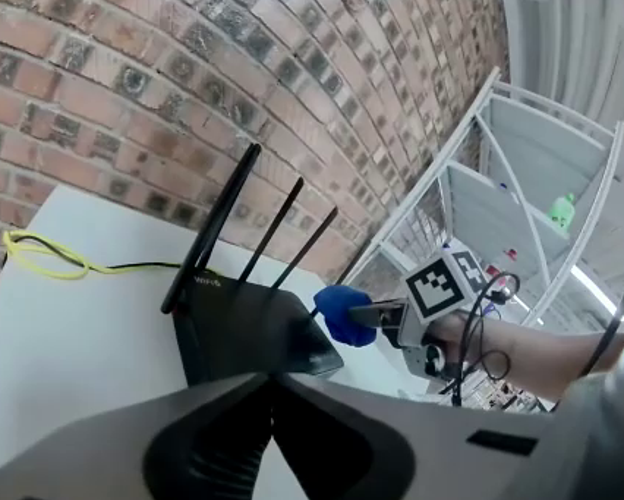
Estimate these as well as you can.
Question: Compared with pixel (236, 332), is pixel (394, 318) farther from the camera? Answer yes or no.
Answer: yes

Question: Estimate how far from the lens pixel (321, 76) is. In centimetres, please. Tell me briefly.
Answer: 43.0 centimeters, roughly.

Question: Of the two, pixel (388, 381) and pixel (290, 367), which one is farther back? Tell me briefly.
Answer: Farther: pixel (388, 381)

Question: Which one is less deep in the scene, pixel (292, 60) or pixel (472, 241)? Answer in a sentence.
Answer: Pixel (292, 60) is nearer.

